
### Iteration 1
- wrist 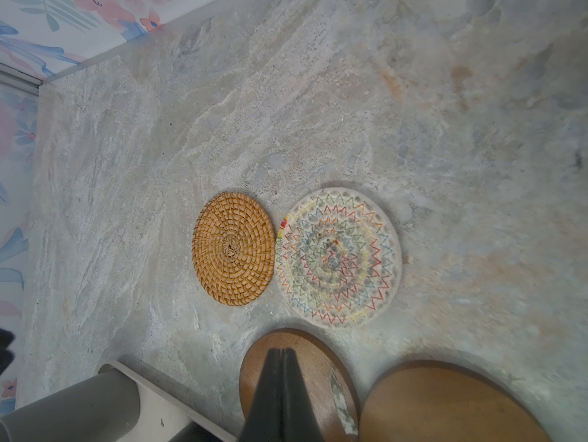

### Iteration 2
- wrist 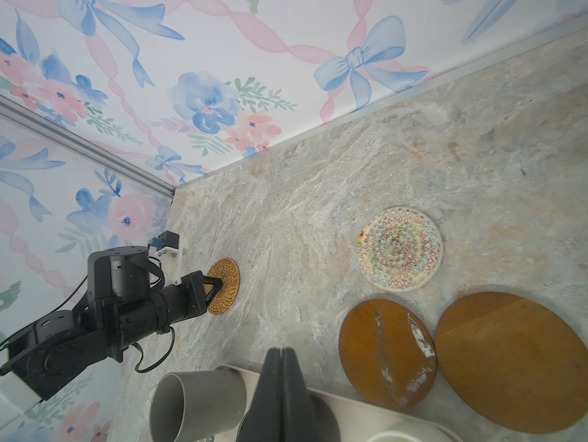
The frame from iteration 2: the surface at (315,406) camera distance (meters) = 0.312
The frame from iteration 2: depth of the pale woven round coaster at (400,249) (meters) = 0.333
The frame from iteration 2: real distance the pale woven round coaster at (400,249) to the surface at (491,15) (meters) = 0.308
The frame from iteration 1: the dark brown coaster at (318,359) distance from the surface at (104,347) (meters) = 0.343
